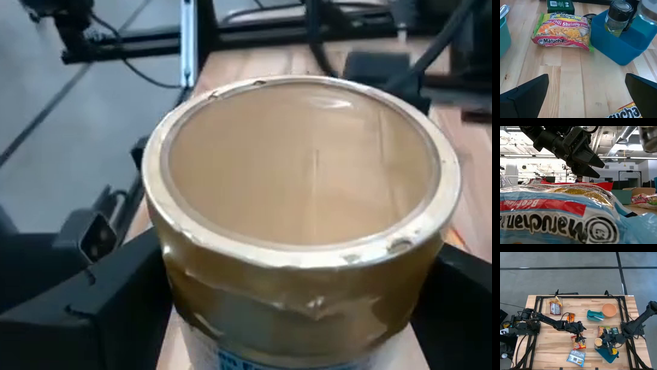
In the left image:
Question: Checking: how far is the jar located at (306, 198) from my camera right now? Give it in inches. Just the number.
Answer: 3.4

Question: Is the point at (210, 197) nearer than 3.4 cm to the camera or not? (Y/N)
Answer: N

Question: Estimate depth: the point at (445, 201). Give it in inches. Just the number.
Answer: 2.7

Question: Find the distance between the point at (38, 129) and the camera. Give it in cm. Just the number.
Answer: 216.3

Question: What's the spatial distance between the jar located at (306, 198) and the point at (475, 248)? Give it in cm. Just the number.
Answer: 29.4

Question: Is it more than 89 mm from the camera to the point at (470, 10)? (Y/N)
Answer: Y

